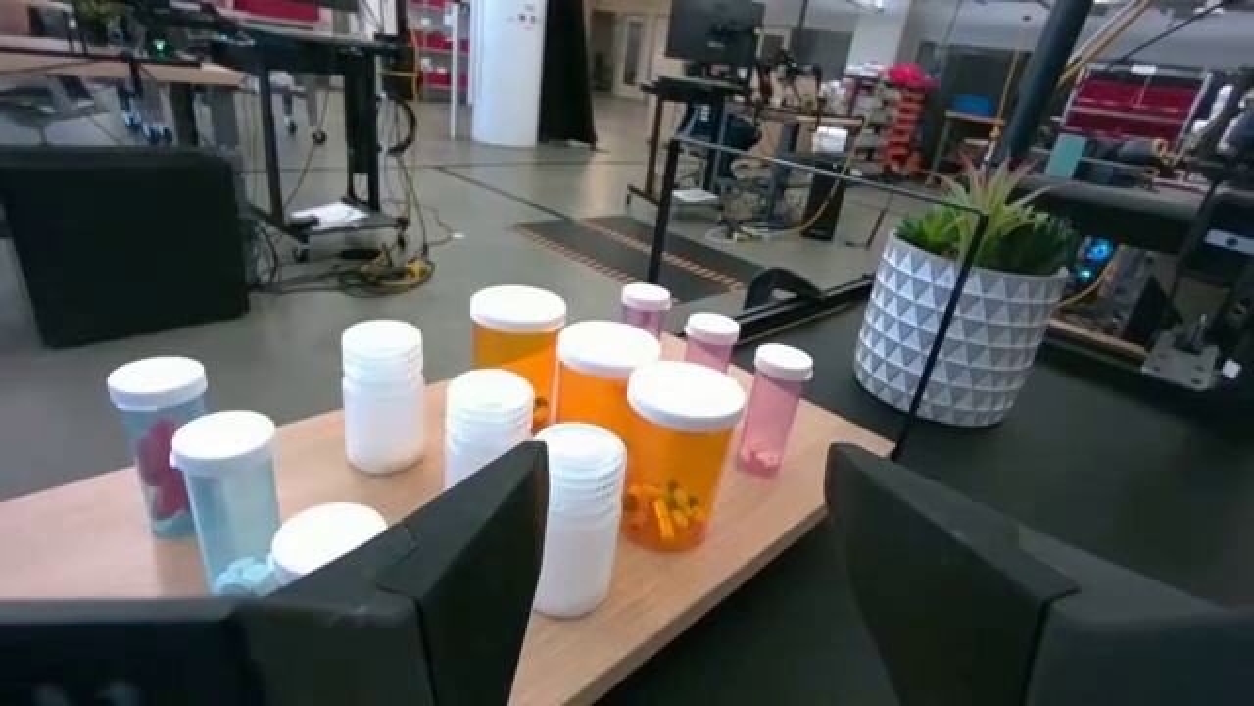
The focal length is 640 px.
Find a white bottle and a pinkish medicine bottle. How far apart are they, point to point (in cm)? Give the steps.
White bottle: pixel (381, 344), depth ≈ 25.6 cm
Pinkish medicine bottle: pixel (780, 363), depth ≈ 33.3 cm
Gap across the image ≈ 17.9 cm
Depth gap = 33.3 - 25.6 = 7.7 cm
Distance = √(gap across the image² + depth gap²) = √(17.9² + 7.7²) = 19.5 cm
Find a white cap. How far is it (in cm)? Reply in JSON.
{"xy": [153, 383], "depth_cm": 22.3}
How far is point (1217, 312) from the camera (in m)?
0.55
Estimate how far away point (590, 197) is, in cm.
344.7
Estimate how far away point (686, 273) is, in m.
2.65
